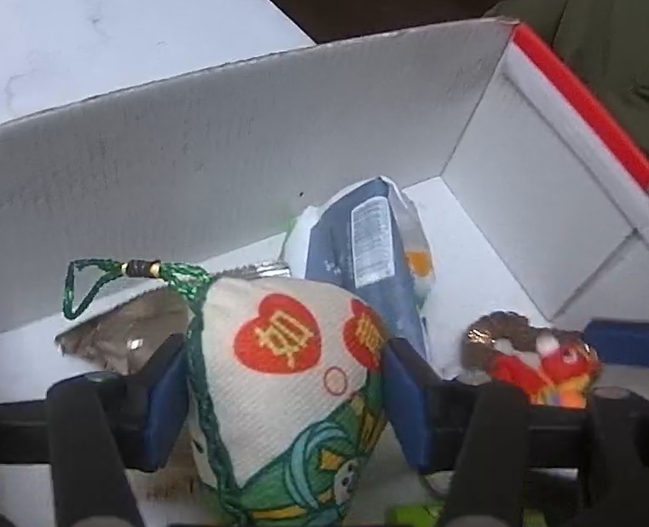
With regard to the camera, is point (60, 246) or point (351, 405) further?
point (60, 246)

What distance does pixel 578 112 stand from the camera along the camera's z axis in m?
0.242

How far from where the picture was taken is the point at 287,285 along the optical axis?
0.150 metres

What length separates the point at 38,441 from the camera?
9.3 centimetres

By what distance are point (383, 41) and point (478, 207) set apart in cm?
12.5

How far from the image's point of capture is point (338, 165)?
27.6cm

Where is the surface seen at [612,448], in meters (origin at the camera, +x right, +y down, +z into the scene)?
(0.041, 0.027, 0.081)

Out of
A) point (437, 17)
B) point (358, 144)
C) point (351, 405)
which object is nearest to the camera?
point (351, 405)

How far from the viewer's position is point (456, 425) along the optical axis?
107mm

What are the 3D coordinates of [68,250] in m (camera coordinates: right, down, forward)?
(-0.094, -0.004, 0.221)

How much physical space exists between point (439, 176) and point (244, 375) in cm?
22.9

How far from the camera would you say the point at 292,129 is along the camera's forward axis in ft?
0.777

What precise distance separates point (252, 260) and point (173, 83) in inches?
4.35

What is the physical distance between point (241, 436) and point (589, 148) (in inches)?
7.36

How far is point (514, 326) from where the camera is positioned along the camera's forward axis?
0.281 meters

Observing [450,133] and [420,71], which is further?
[450,133]

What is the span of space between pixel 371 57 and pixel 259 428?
0.150 metres

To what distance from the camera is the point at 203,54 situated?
0.354m

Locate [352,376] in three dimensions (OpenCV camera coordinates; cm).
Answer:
(0.6, 2.6, 14.2)

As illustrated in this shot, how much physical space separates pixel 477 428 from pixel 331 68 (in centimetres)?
16.3

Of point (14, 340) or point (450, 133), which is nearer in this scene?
point (14, 340)

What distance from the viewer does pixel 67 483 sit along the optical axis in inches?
2.74

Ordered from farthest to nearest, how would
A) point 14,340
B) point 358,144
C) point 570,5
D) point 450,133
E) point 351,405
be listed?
point 570,5 > point 450,133 > point 358,144 > point 14,340 > point 351,405
